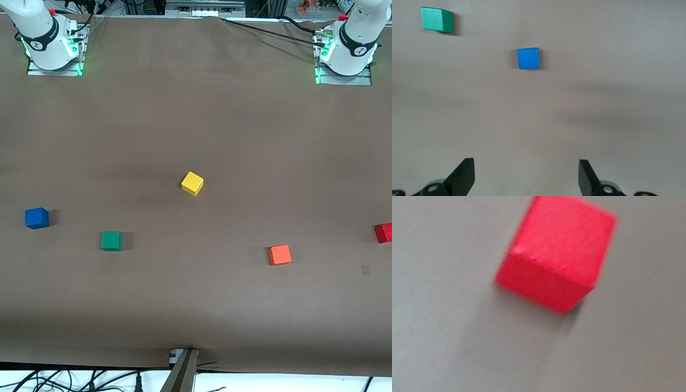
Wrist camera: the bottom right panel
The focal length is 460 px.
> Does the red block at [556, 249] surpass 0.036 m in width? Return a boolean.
true
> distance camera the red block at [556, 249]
Roughly 0.245 m from the viewpoint.
